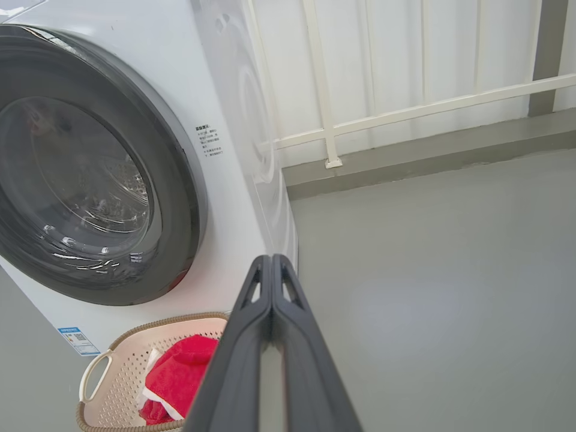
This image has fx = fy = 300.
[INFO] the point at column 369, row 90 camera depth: 1.177 metres.
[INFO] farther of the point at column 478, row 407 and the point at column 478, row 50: The point at column 478, row 50.
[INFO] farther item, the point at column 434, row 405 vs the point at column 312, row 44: The point at column 312, row 44.
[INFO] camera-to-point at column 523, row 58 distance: 1.135 metres.
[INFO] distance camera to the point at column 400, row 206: 1.013 metres.
